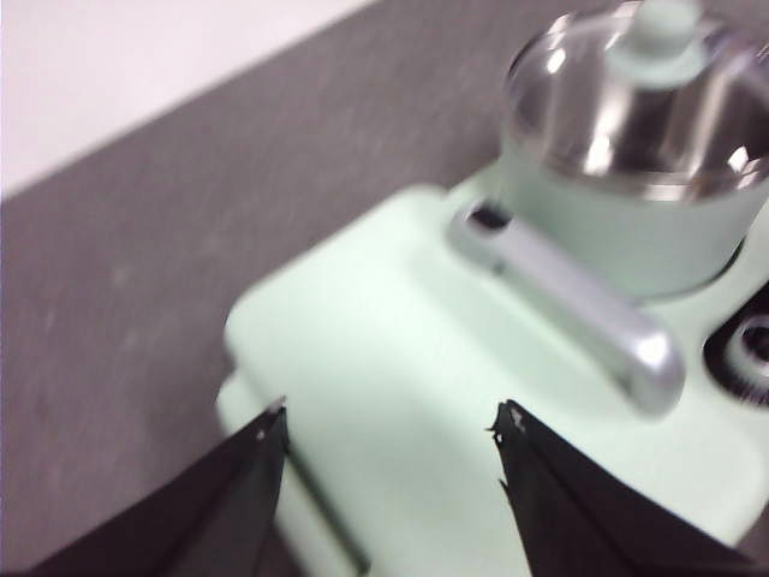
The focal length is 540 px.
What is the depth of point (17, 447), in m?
0.387
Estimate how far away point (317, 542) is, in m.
0.251
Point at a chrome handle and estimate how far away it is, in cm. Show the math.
Pixel: (626, 339)
Endpoints: (467, 207), (681, 393)
Apparent span = √((681 - 467)² + (393 - 207)²) = 284 px
Real span ≈ 13.5 cm
Depth = focal length × real span / apparent span = 540 × 13.5 / 284 = 25.7 cm
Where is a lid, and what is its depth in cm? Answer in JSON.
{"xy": [629, 71], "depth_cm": 28.5}
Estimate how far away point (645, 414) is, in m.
0.250
